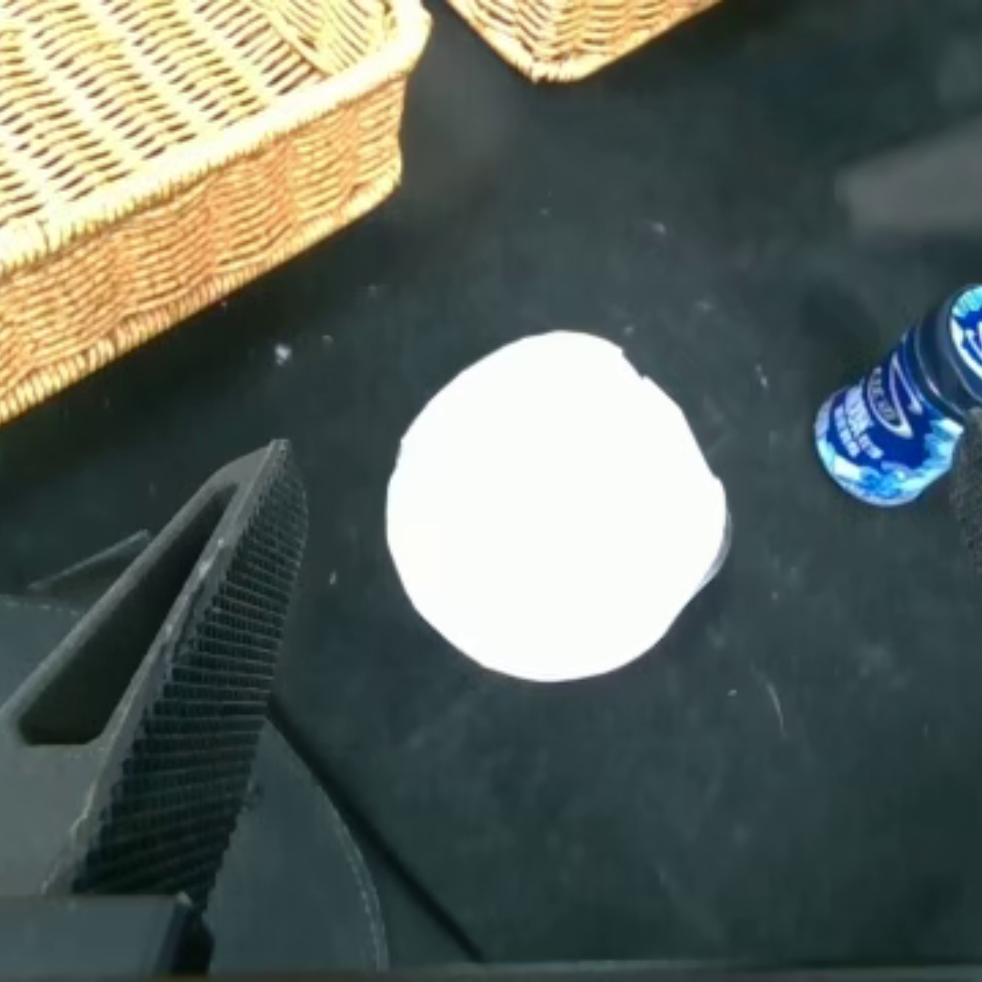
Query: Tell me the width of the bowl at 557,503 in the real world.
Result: About 102 millimeters.
